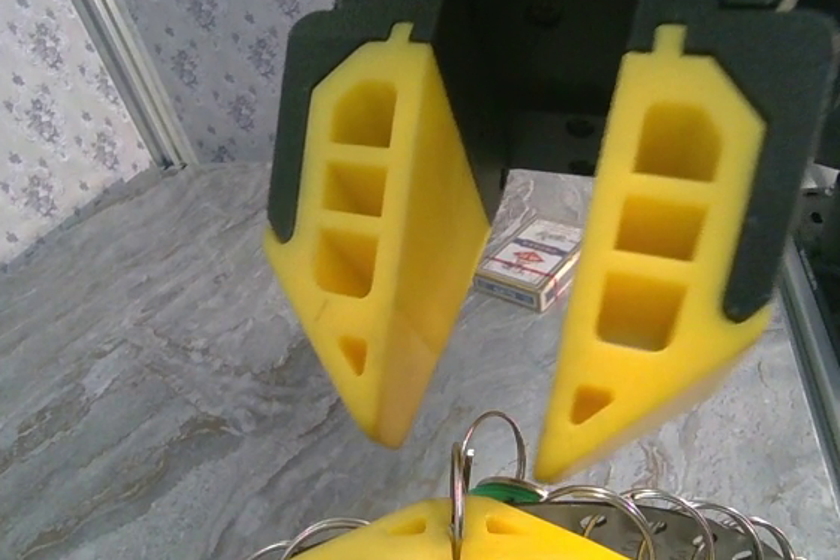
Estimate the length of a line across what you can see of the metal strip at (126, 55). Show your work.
Real span: about 5.1 cm
Edge pixels: (106, 66), (142, 47)
Span in the image = sqrt((142 - 106)^2 + (66 - 47)^2) = 41 px
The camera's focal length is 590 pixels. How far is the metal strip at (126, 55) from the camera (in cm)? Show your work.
Distance = focal length * real span / span in the image = 590 * 5.1 / 41 = 73.4 cm
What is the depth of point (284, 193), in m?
0.095
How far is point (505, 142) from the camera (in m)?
0.140
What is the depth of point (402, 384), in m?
0.099
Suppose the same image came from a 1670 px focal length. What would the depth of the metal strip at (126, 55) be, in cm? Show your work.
Distance = focal length * real span / span in the image = 1670 * 5.1 / 41 = 207.7 cm
